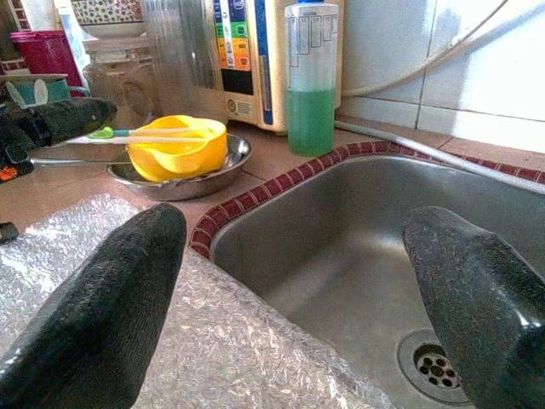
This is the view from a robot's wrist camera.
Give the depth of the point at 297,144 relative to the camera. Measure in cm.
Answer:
I'd say 44.5 cm.
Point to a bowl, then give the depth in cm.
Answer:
174,146, 36.8 cm
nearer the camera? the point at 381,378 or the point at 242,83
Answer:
The point at 381,378 is closer.
